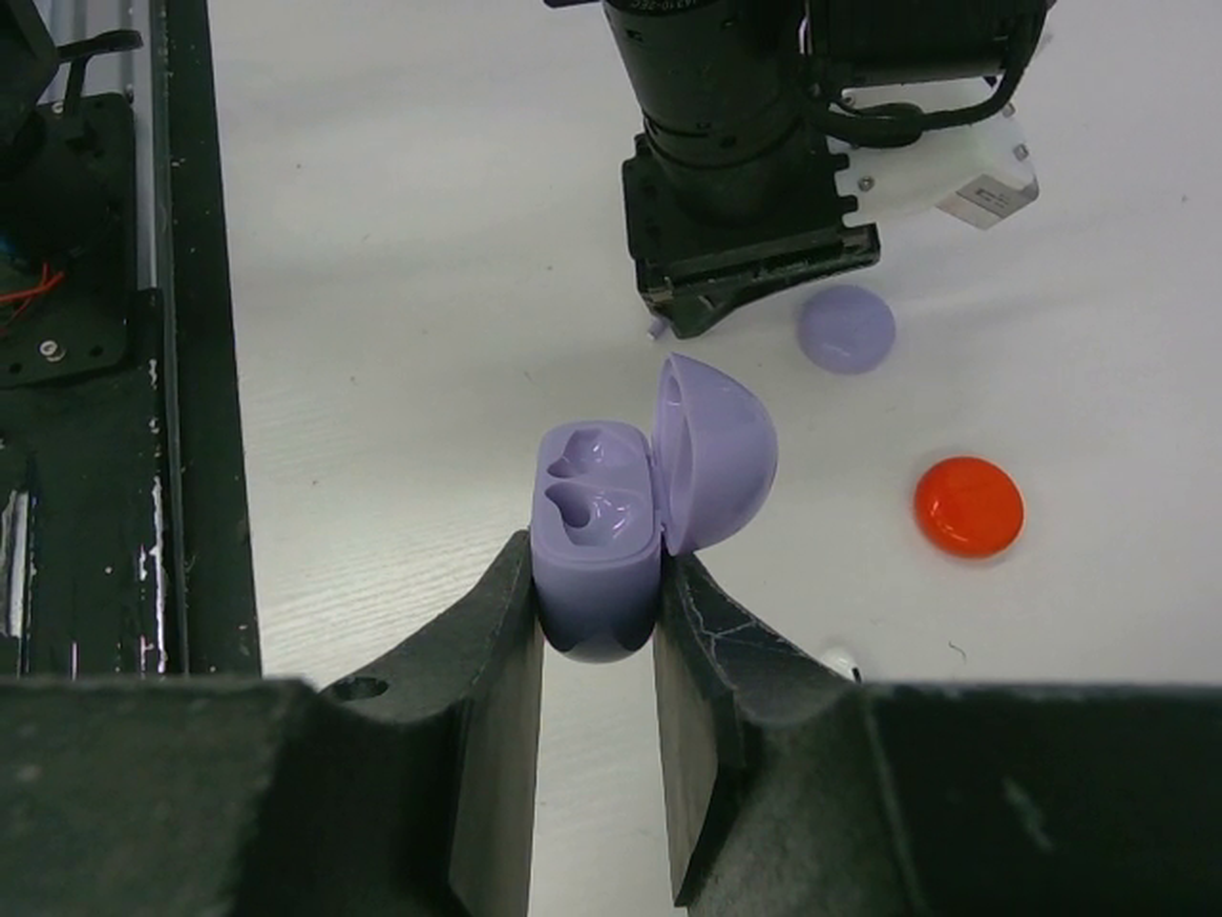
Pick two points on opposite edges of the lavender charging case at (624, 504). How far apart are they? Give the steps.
True span ≈ 4.7 cm
Edge pixels: (540, 602), (733, 379)
Apparent span = √((733 − 540)² + (602 − 379)²) = 295 px
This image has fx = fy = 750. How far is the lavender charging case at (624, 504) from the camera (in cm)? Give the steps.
Depth = focal length × true span / apparent span = 750 × 4.7 / 295 = 11.9 cm
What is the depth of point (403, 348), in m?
0.40
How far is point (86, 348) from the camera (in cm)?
38.5
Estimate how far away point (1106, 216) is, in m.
0.43
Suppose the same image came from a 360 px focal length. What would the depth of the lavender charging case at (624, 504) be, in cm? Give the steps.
Depth = focal length × true span / apparent span = 360 × 4.7 / 295 = 5.7 cm
